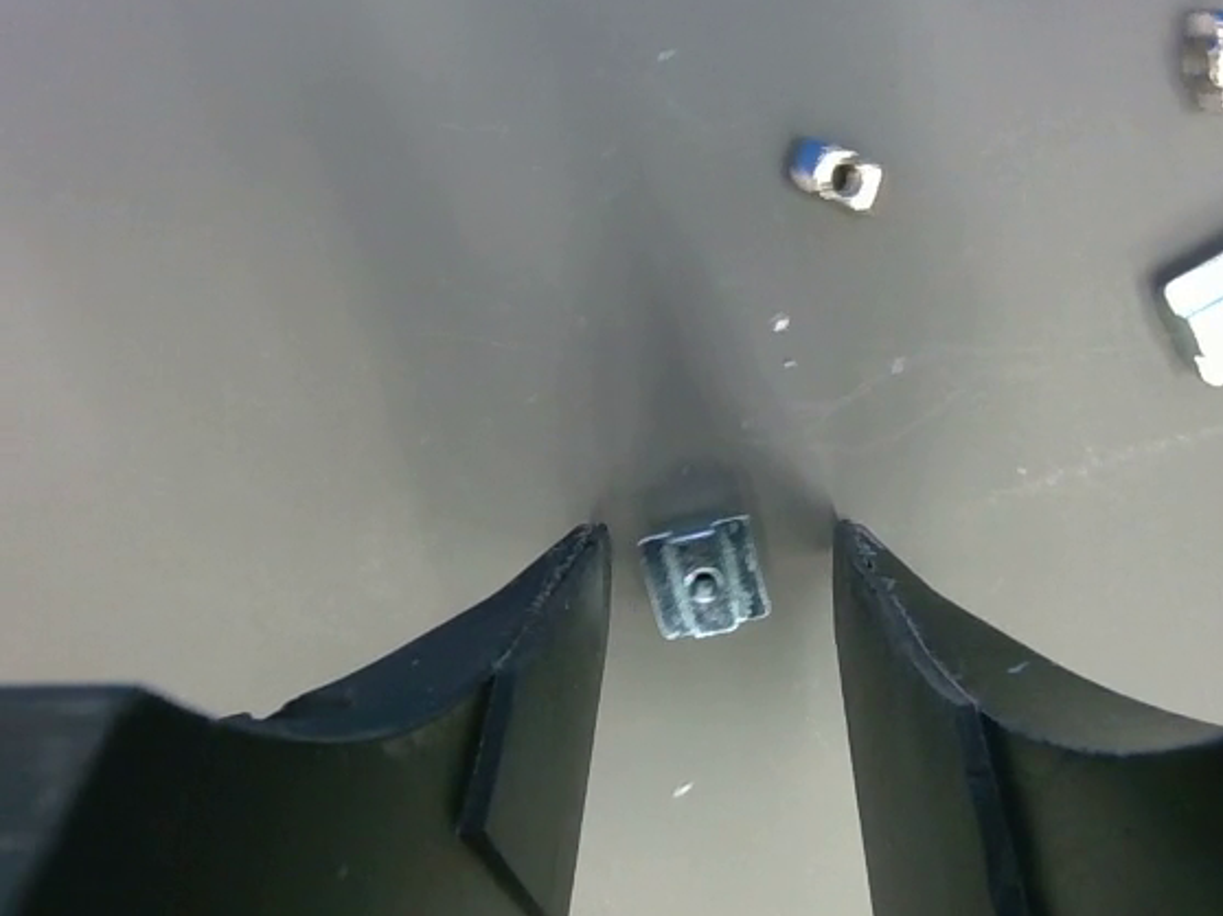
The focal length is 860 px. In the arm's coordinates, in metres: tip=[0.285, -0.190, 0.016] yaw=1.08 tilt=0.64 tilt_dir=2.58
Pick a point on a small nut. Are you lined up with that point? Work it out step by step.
Small nut: at (825, 169)
Spot straight below the gripper: (717, 542)
Error right in the picture ≈ 0.017 m
Error up in the picture ≈ 0.062 m
Picture right, in the arm's axes = (cos(yaw), sin(yaw)) = (cos(1.08), sin(1.08)) = (0.471, 0.882)
Picture up, in the arm's axes = (-sin(yaw), cos(yaw)) = (-0.882, 0.471)
Move = error right * picture right + error up * picture up = 0.017 * (0.471, 0.882) + 0.062 * (-0.882, 0.471) = (-0.047, 0.044) m
New position = tip + move = (0.285, -0.190) + (-0.047, 0.044) = (0.238, -0.146) m
Distance to move = sqrt((-0.047)^2 + 0.044^2) = 0.064 m
Lined up (within 0.02 m)? 0.064 >= 0.02, so no
